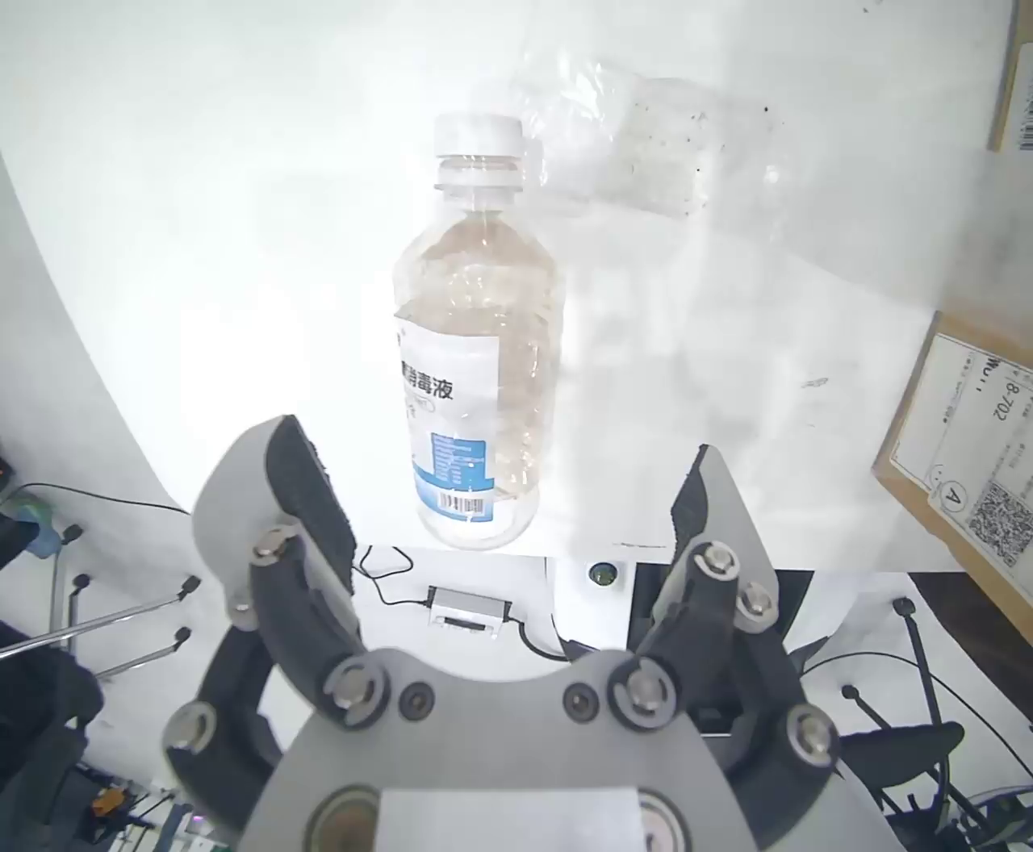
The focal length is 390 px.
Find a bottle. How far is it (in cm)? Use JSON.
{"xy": [478, 302], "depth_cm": 13.9}
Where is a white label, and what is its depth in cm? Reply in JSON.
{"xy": [449, 373], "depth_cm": 14.6}
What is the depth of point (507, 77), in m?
0.143
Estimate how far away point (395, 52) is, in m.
0.141
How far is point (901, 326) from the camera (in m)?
0.178
